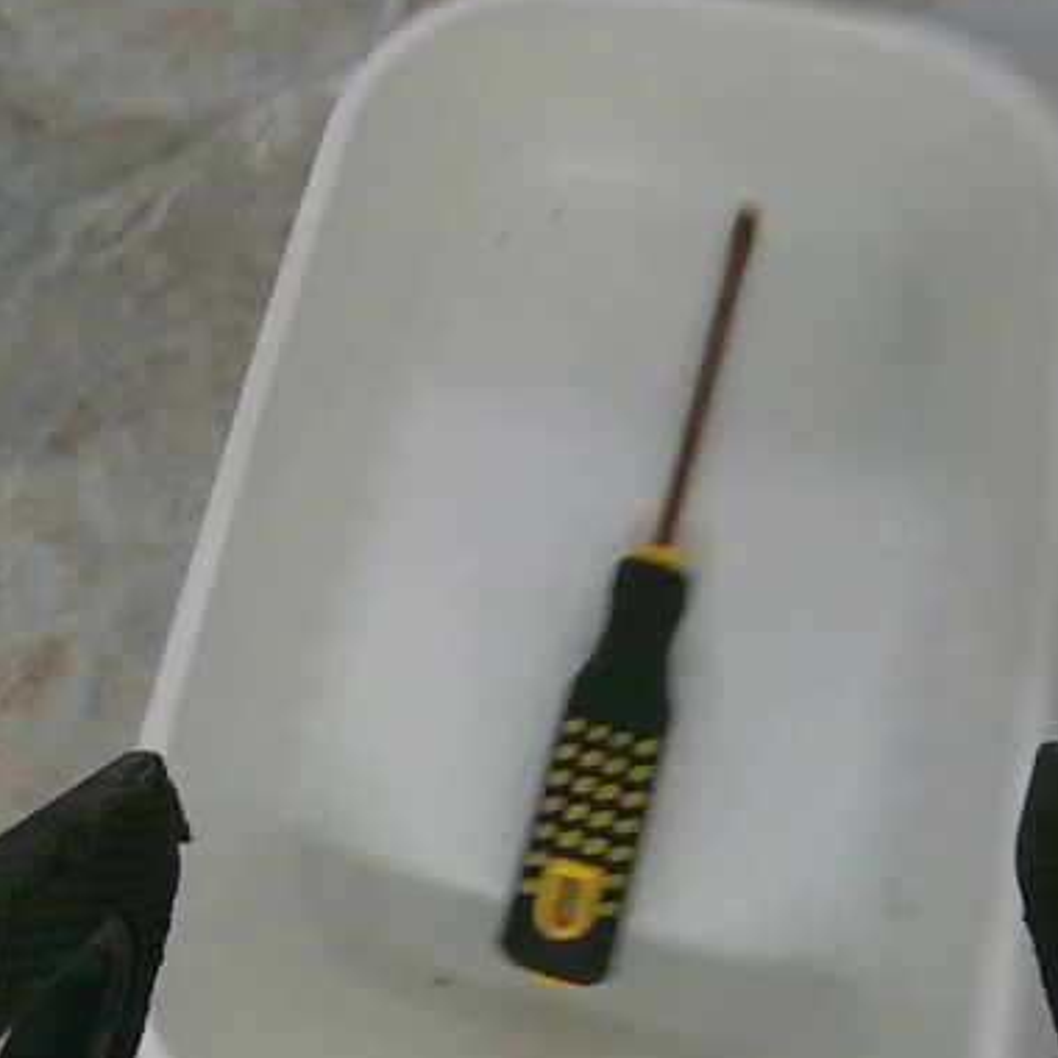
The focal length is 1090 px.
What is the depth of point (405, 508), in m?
0.28
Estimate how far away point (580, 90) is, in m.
0.27
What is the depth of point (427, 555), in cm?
27.4
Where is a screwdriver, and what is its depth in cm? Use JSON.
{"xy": [563, 911], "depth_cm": 22.1}
